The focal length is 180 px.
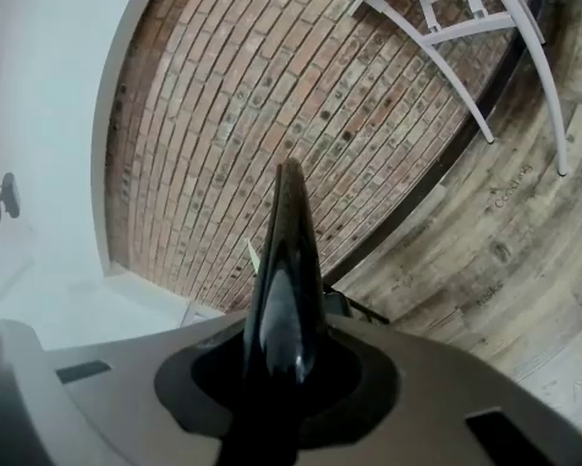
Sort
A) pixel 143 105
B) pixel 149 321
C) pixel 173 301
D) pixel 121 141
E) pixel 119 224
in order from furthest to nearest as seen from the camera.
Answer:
1. pixel 173 301
2. pixel 149 321
3. pixel 119 224
4. pixel 121 141
5. pixel 143 105

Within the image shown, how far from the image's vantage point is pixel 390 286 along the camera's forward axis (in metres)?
0.751

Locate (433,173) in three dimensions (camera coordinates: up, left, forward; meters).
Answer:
(0.254, -0.637, 0.686)

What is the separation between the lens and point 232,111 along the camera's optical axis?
1.854ft

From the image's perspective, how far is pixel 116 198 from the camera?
761 millimetres

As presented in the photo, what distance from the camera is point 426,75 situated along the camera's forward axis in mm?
462

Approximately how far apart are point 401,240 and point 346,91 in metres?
0.673

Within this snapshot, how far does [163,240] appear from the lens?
0.926 m

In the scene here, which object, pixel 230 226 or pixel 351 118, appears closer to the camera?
pixel 351 118

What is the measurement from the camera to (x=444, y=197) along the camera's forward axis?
2.164 feet

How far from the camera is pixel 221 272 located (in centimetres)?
106.4

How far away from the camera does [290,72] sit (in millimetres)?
490

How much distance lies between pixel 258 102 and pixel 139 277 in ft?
4.741

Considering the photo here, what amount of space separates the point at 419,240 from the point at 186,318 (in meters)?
1.165

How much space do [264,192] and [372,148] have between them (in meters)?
0.472

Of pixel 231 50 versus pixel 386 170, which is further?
pixel 386 170

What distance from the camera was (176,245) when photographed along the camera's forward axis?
94.4 cm

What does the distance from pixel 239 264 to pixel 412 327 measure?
2.876ft

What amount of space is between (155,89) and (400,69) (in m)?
0.921

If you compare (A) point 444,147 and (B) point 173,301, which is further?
(B) point 173,301

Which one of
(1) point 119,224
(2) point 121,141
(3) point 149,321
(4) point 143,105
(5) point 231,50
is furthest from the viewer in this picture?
(3) point 149,321

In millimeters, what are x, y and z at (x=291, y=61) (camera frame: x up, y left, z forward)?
(565, -9, 468)

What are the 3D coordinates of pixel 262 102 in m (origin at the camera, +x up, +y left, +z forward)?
(0.456, 0.097, 0.549)
